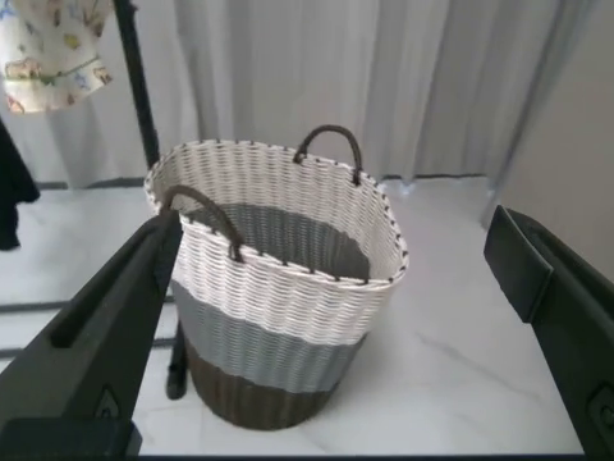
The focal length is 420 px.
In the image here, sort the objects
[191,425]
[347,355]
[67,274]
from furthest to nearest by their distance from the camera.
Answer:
[67,274]
[191,425]
[347,355]

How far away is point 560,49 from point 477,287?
811 millimetres

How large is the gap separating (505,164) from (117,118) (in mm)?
1444

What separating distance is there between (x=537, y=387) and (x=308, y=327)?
645 mm

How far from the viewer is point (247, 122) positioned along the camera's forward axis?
1.45 metres

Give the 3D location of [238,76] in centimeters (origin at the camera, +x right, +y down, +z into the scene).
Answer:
(-22.2, -50.0, 133.6)

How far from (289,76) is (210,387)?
1021 mm

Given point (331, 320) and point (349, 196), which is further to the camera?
point (349, 196)

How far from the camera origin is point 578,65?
3.669 ft

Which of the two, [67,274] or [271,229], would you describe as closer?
[271,229]

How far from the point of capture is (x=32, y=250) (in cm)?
120.4

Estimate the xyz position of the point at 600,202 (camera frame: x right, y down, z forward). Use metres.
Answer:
(0.744, -0.070, 1.042)

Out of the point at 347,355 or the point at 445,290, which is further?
the point at 445,290

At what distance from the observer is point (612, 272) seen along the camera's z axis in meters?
1.01

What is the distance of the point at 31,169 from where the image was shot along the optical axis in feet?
4.83

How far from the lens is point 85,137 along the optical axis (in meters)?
1.43

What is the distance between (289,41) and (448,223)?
31.64 inches

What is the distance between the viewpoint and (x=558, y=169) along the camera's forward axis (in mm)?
1170

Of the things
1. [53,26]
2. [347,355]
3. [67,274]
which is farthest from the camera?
[67,274]

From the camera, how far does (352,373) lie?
927 mm

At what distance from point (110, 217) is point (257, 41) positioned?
0.74 meters

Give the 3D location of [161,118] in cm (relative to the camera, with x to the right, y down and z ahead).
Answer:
(-49.5, -38.3, 140.4)

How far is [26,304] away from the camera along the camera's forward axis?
103.2cm
